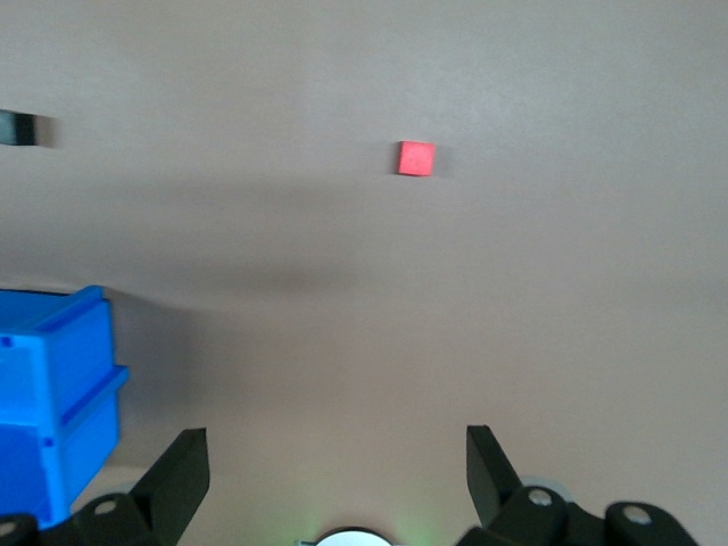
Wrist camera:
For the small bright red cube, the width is 3.5 cm.
